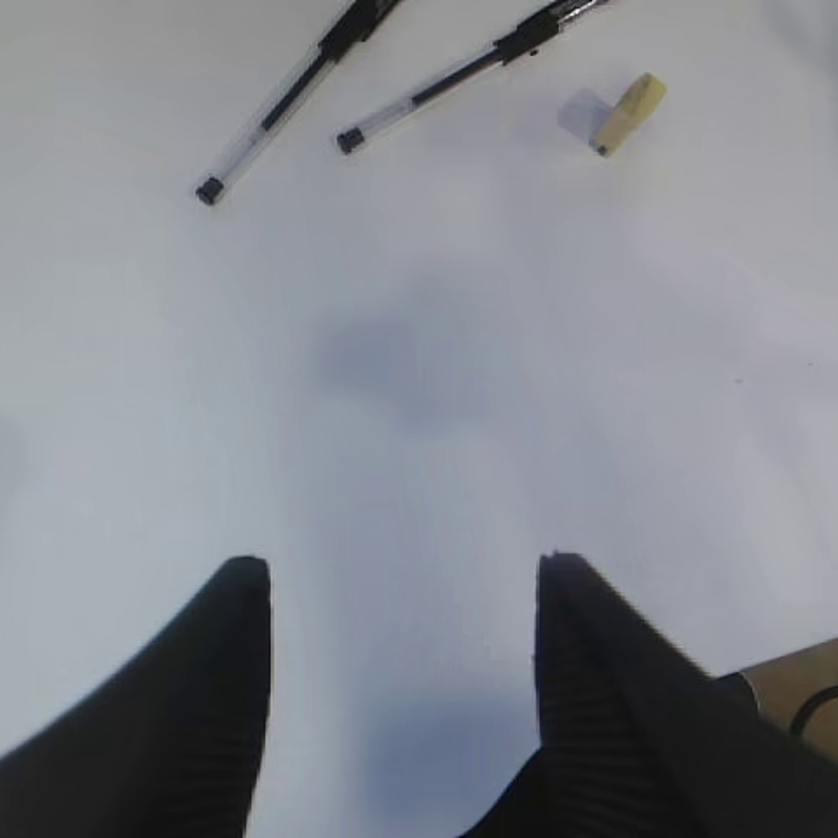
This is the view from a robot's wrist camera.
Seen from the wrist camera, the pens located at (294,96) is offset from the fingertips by 4.4 centimeters left.
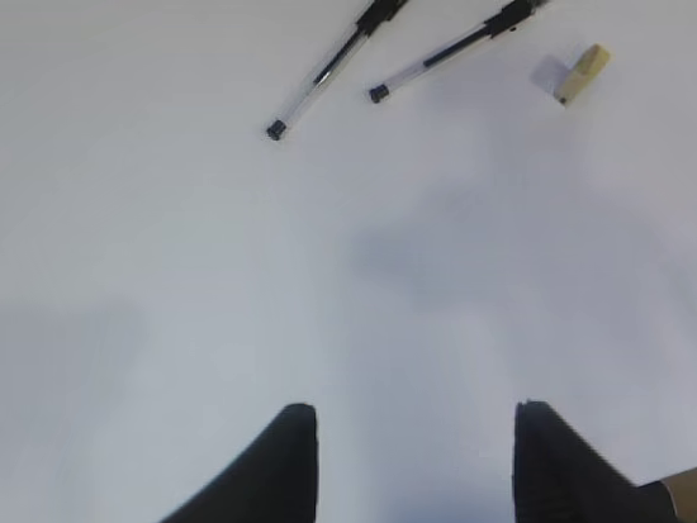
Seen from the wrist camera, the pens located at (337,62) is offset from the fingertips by 4.3 centimeters left.
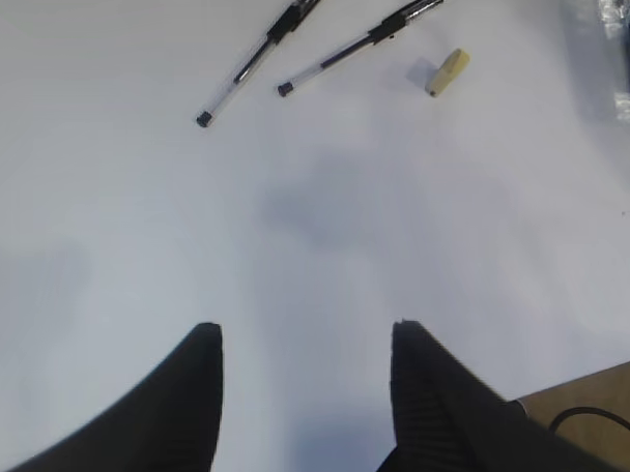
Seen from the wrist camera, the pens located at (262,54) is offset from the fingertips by 3.1 centimeters left.
